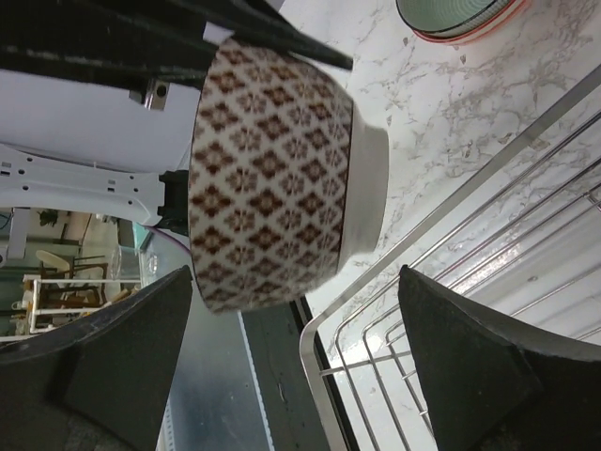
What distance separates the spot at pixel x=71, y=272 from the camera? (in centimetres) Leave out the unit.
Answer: 432
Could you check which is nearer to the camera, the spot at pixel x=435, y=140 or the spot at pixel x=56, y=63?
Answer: spot at pixel x=56, y=63
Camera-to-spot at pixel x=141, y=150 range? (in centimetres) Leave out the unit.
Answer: 82
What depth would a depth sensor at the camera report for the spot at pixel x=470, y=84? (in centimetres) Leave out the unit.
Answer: 33
